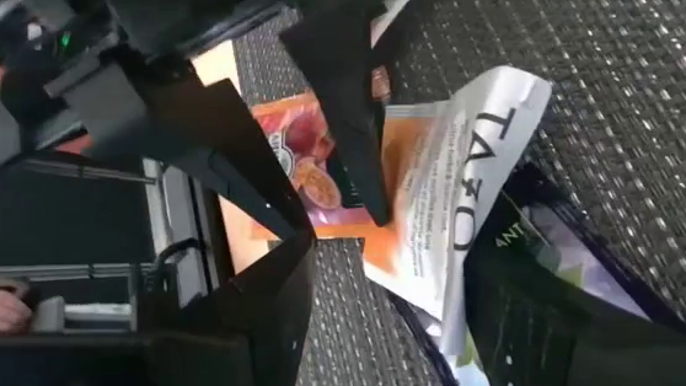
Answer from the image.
Prompt: I want to know how far the spot at (x=226, y=118) is from the camera.
1: 0.14 m
2: 0.30 m
Response: 1

Prompt: So how far away from us is the spot at (x=335, y=14) in this picture?
1: 0.06 m
2: 0.11 m
3: 0.03 m
Response: 2

Prompt: Looking at this photo, what's the depth of the spot at (x=528, y=135)?
1: 0.14 m
2: 0.07 m
3: 0.09 m
Response: 3

Prompt: I'm wondering how far the spot at (x=528, y=135) is from the spot at (x=226, y=118).
1: 0.10 m
2: 0.06 m
Response: 1

Prompt: Which is the far one, the spot at (x=339, y=272) or the spot at (x=277, y=51)?
1: the spot at (x=277, y=51)
2: the spot at (x=339, y=272)
Response: 1

Prompt: Distance of the spot at (x=339, y=272) relative to the spot at (x=315, y=122)?
1: 0.06 m
2: 0.04 m
3: 0.02 m
Response: 1

